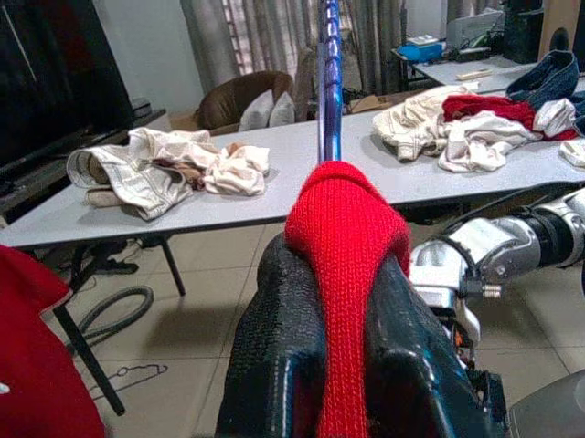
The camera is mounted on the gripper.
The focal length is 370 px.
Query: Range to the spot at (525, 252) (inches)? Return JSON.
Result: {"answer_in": 13.1}
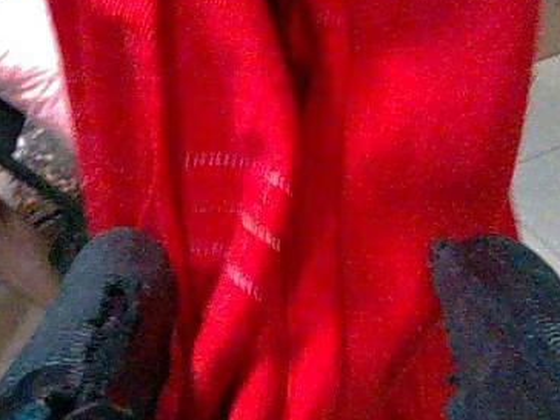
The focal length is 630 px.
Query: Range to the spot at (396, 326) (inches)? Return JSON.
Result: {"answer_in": 3.9}
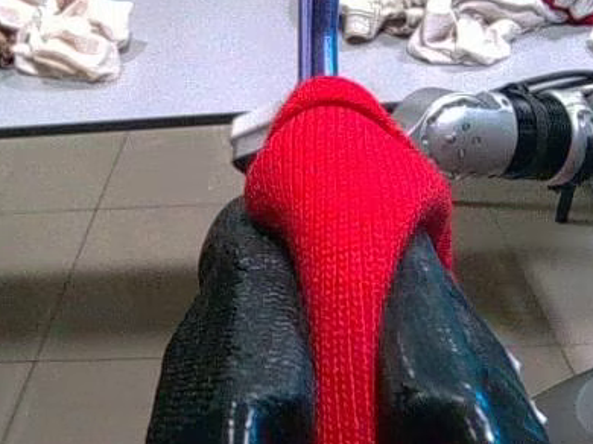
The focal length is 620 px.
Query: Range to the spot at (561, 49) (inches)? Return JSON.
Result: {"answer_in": 32.3}
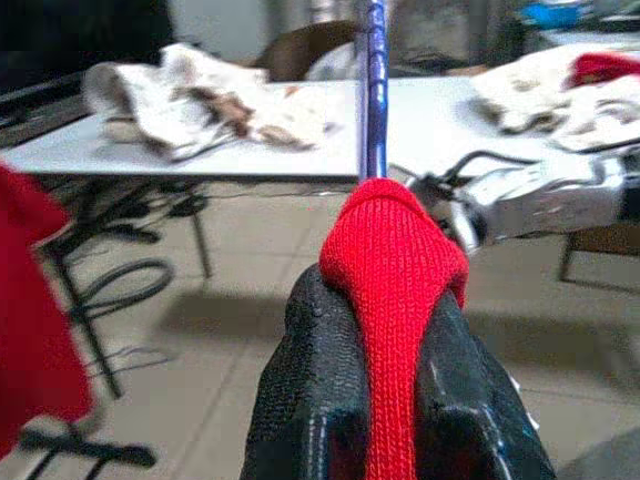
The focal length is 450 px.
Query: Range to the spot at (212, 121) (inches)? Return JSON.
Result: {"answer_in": 35.5}
